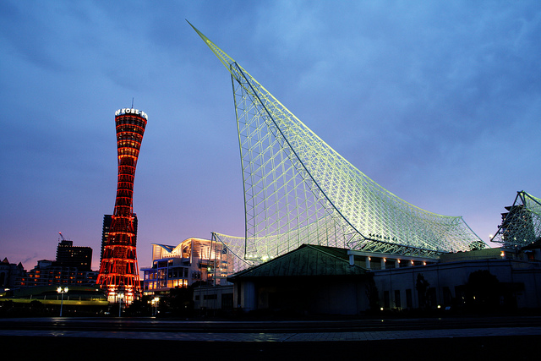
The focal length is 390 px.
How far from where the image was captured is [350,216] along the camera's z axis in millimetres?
54594

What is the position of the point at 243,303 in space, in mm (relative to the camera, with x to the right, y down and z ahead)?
(-3623, 16162, 51469)

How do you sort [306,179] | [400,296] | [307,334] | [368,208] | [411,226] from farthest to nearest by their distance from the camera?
[411,226]
[368,208]
[306,179]
[400,296]
[307,334]

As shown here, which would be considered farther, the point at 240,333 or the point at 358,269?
the point at 358,269

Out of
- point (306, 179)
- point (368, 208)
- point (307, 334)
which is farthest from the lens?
point (368, 208)

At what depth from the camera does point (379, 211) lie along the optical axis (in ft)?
219

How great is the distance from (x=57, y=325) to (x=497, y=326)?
1042 inches

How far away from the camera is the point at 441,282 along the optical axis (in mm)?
40219

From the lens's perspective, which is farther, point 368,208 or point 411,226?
point 411,226

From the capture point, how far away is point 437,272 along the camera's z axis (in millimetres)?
40844

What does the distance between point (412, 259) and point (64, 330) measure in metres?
54.4

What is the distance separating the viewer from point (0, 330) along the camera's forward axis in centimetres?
1986

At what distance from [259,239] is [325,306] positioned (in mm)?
19493

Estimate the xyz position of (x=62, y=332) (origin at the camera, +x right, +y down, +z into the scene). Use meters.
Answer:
(-9.93, 7.28, 18.67)

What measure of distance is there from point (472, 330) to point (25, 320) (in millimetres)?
33037

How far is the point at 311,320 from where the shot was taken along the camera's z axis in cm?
3209

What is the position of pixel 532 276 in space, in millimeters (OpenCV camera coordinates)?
(23872, 8688, 35500)

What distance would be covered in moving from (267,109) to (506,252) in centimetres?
5477

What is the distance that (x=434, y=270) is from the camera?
41.2m

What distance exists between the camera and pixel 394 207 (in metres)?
74.1

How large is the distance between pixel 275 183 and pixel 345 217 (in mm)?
11541

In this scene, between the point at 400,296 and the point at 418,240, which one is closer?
the point at 400,296

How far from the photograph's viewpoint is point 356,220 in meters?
55.8
